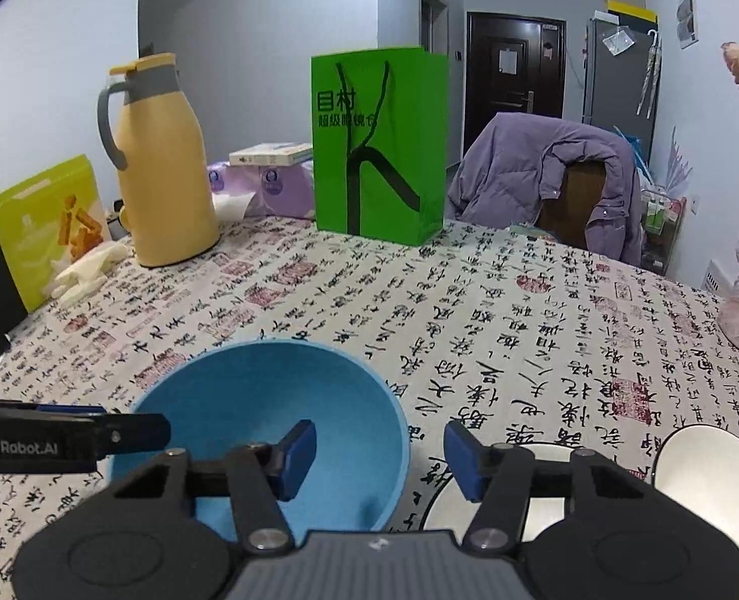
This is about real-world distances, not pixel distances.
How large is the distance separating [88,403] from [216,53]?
375.7 centimetres

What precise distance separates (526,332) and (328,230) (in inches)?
13.66

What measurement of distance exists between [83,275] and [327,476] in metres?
0.508

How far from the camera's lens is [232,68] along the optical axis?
9.274 feet

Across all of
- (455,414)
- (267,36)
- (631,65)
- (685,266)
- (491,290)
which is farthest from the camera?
(267,36)

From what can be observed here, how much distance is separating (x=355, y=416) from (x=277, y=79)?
327.3 cm

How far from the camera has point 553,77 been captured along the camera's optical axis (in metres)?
3.509

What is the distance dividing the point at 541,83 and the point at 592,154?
3.797m

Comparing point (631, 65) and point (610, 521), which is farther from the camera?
point (631, 65)

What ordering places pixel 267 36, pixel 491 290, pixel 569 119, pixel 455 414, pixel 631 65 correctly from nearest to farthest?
pixel 455 414 < pixel 491 290 < pixel 631 65 < pixel 267 36 < pixel 569 119

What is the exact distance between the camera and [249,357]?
0.221 meters

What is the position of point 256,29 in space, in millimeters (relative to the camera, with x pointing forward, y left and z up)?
(2542, 983, 2391)

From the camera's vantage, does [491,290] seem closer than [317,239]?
Yes

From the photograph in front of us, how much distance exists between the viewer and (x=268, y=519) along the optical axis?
5.8cm

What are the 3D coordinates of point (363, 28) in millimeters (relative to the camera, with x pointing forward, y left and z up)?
(2245, 62, 2016)

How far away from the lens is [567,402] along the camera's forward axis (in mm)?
262

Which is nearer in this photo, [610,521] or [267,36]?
[610,521]

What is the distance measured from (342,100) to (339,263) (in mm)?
231

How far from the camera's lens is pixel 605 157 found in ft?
2.780

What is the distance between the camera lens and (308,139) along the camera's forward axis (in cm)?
289.3

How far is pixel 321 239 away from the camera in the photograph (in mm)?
554

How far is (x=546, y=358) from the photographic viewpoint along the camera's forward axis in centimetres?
31.1

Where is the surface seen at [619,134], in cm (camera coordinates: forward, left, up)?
(183.0, -155.7, 110.7)
